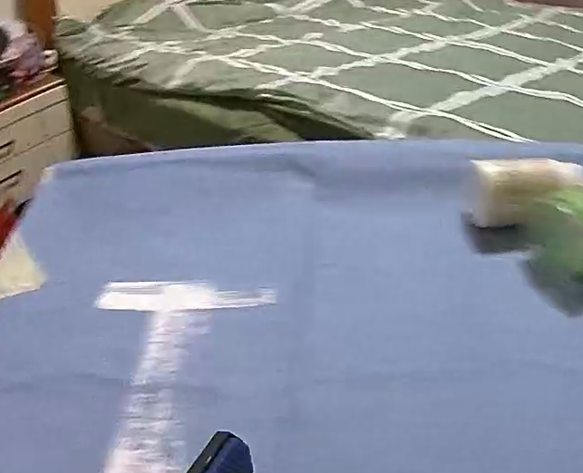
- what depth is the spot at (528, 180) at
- 0.356 m
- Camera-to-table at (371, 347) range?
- 0.298 m
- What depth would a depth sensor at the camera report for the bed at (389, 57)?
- 1.397 m
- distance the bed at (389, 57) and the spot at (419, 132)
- 0.533 m
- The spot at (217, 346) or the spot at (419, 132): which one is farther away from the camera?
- The spot at (419, 132)
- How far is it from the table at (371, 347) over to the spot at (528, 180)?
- 0.165 m
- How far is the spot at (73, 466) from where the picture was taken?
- 0.252 m
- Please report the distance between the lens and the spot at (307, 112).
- 1.101 m
